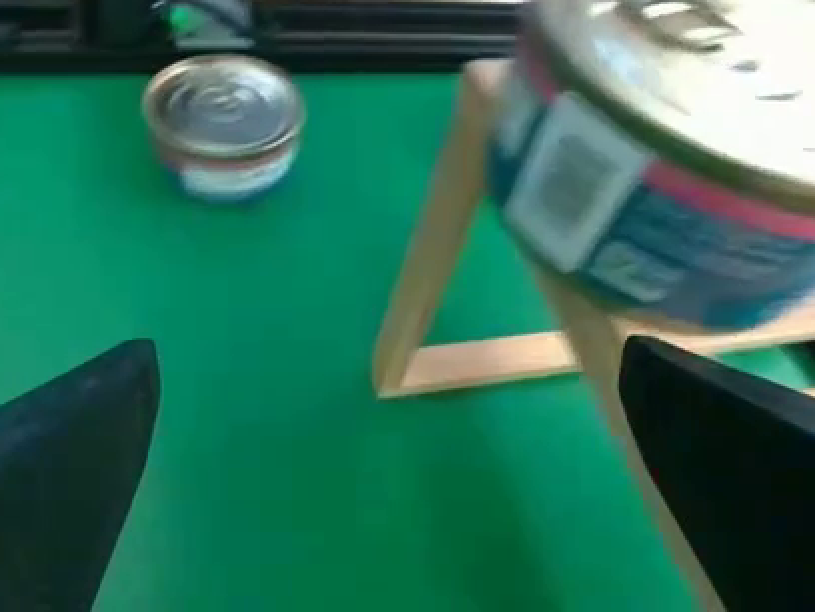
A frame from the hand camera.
**how far is the tin located at x=730, y=133 in front of gripper along the direction its pointing**
roughly 0.5 inches

**quick check: the tin located at x=730, y=133 left or right of the tool tip**
right

**On the wrist camera, does the arm need to shift up or down to be pointed dead at the tin located at x=730, y=133?**
up

